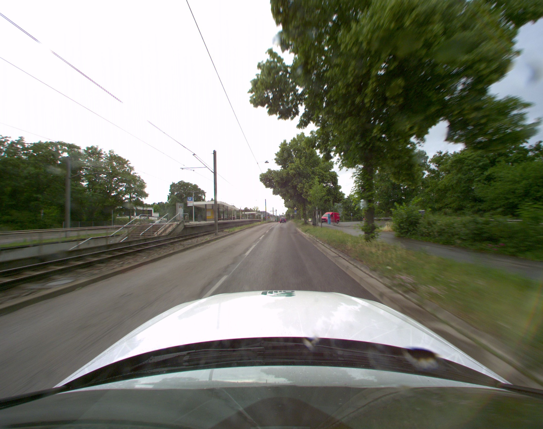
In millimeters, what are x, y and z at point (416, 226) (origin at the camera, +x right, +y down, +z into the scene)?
(8309, 797, 11978)

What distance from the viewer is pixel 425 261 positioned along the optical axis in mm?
5472

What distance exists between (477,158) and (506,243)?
72.9 ft

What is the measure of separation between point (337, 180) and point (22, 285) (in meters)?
27.6

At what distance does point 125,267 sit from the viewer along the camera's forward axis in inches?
242

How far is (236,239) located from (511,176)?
23.9 meters

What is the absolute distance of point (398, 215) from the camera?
1251 cm

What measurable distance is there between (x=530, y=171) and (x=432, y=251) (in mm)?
18511

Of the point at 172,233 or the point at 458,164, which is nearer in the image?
the point at 172,233

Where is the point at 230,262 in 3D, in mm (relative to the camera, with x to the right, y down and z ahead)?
(-1540, 1679, 6963)

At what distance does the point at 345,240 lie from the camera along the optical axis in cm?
941

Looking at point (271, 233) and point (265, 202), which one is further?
point (265, 202)

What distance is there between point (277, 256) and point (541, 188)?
22759mm

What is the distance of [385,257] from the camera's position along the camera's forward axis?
19.3ft

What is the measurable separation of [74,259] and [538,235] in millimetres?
15460

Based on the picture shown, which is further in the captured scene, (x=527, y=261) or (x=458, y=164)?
(x=458, y=164)

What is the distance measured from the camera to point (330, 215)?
34.0 m

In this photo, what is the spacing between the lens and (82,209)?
34.5 m

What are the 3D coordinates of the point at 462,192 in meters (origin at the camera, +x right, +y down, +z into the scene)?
(22.55, -2.48, 24.43)

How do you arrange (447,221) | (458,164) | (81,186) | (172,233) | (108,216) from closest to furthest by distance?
(447,221), (172,233), (458,164), (81,186), (108,216)

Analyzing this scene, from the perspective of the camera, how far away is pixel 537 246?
6.15 m

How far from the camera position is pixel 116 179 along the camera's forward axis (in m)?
40.8

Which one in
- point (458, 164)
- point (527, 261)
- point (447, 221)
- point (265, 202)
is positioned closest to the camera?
point (527, 261)
